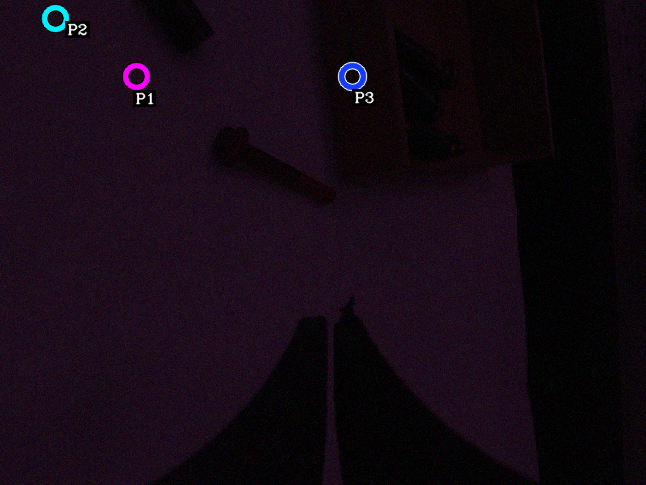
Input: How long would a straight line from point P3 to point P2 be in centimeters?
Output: 13.8
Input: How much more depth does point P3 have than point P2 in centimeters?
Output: 6.0
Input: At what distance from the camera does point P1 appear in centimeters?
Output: 22.2
